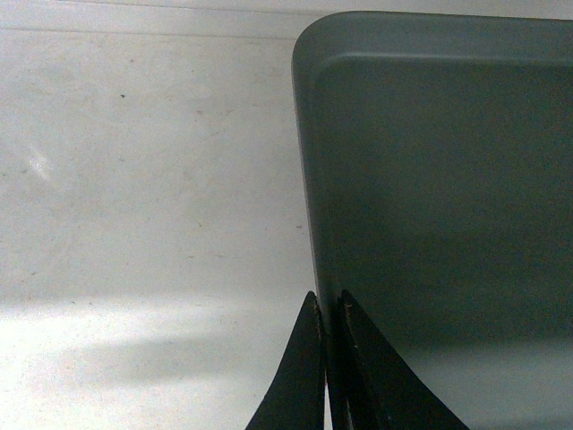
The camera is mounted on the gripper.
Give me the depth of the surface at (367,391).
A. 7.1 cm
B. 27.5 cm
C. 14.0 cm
A.
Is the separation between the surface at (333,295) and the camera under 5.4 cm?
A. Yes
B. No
B.
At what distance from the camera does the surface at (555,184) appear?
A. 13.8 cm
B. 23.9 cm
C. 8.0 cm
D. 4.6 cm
A.
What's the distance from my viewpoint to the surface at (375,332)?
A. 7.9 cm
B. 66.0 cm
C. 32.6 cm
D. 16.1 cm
A.
